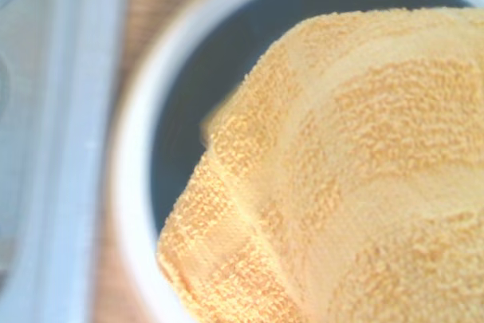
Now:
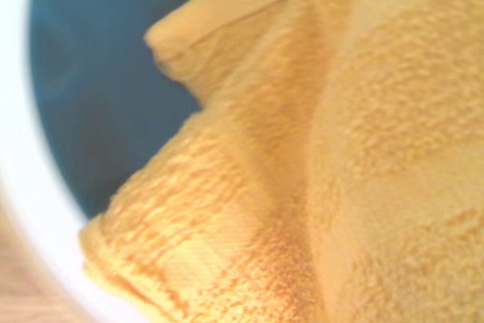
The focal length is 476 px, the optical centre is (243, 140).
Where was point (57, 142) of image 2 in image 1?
[156, 225]
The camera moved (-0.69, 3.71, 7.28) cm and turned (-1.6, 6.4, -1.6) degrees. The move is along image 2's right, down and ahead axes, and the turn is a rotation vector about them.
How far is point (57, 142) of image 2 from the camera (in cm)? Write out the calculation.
Match in image 1: (156, 225)
Lens distortion: small
Corrected for the turn = (156, 225) rotated by (1.6, -6.4, 1.6) degrees = (98, 210)
Parallax in y = 210 − 142 = 68 px
Pixels from centre = 210 − 140 = 70 px
Depth = (focal length × move down − pixels from centre × move ahead) / parallax = (476 × 3.71 − 70 × 7.28) / 68 = (1765.96 − 509.6) / 68 = 1256.36 / 68 = 18.5 cm
